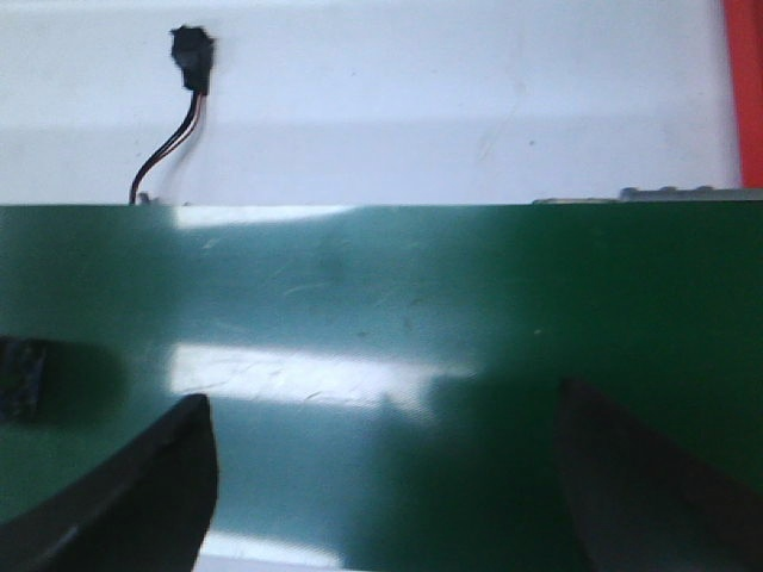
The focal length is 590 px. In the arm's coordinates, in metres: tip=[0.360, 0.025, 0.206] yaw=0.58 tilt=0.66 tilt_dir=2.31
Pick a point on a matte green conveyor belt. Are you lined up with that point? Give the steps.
Matte green conveyor belt: pixel (379, 354)
Spot straight below the gripper: (429, 439)
Offset right in the image ≈ -0.019 m
Offset up in the image ≈ 0.033 m
Image right, in the arm's axes = (cos(yaw), sin(yaw)) = (cos(0.58), sin(0.58)) = (0.836, 0.548)
Image up, in the arm's axes = (-sin(yaw), cos(yaw)) = (-0.548, 0.836)
Move = offset right × image right + offset up × image up = -0.019 × (0.836, 0.548) + 0.033 × (-0.548, 0.836) = (-0.034, 0.017) m
Target = tip + move = (0.360, 0.025) + (-0.034, 0.017) = (0.326, 0.042) m
Distance to move = √((-0.034)² + 0.017²) = 0.038 m
Lined up (within 0.02 m)? 0.038 ≥ 0.02, so no
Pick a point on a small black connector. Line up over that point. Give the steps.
Small black connector: pixel (192, 44)
Spot straight below the gripper: (429, 439)
Offset right in the image ≈ -0.131 m
Offset up in the image ≈ 0.225 m
Image right, in the arm's axes = (cos(yaw), sin(yaw)) = (cos(0.58), sin(0.58)) = (0.836, 0.548)
Image up, in the arm's axes = (-sin(yaw), cos(yaw)) = (-0.548, 0.836)
Move = offset right × image right + offset up × image up = -0.131 × (0.836, 0.548) + 0.225 × (-0.548, 0.836) = (-0.233, 0.116) m
Target = tip + move = (0.360, 0.025) + (-0.233, 0.116) = (0.127, 0.141) m
Distance to move = √((-0.233)² + 0.116²) = 0.260 m
Lined up to begin with (within 0.02 m)? 0.260 ≥ 0.02, so no
